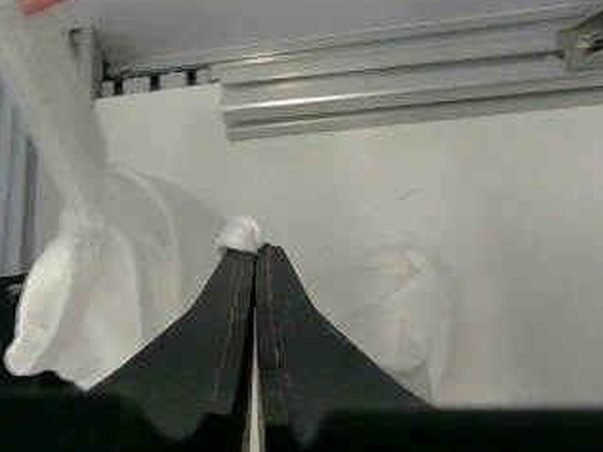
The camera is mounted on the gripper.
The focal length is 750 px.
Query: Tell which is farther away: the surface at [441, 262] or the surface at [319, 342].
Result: surface at [441, 262]
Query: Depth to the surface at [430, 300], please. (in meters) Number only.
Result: 0.484
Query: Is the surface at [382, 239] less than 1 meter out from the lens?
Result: yes
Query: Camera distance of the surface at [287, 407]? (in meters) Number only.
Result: 0.074
